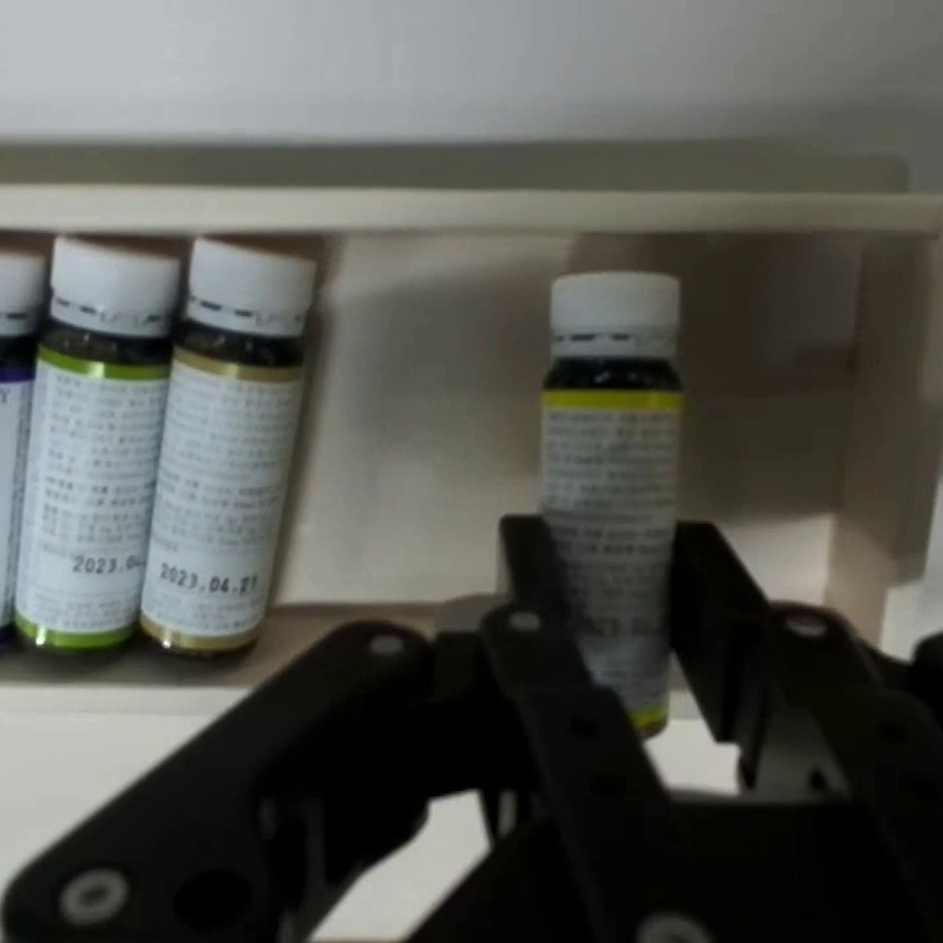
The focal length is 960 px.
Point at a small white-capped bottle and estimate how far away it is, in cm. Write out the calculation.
Position in the image: (612, 453)
Edges: (538, 500), (677, 507)
Size in the image = √((677 - 538)² + (507 - 500)²) = 139 px
Physical size ≈ 2.3 cm
Depth = focal length × physical size / size in the image = 960 × 2.3 / 139 = 15.9 cm
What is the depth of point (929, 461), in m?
0.167
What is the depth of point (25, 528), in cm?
17.9
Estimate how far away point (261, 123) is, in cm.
17.6
